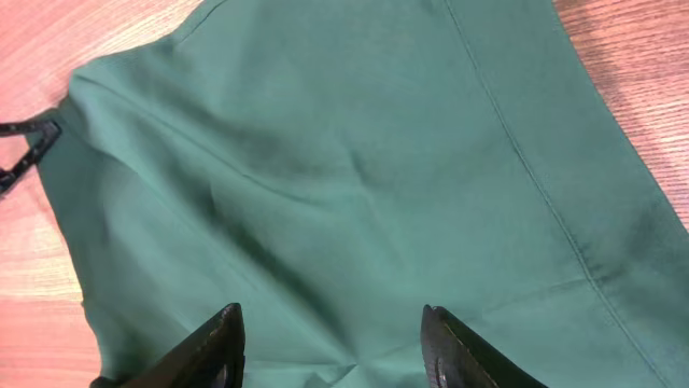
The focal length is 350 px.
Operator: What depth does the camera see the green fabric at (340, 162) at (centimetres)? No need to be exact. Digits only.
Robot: 23
